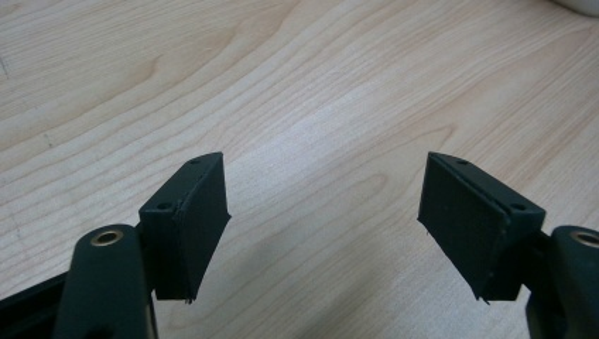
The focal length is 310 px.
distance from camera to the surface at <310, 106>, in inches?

6.2 inches

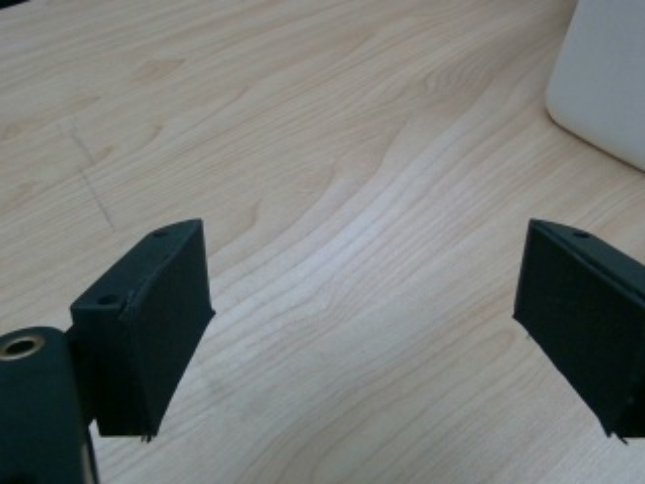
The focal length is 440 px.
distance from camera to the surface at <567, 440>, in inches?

6.3 inches

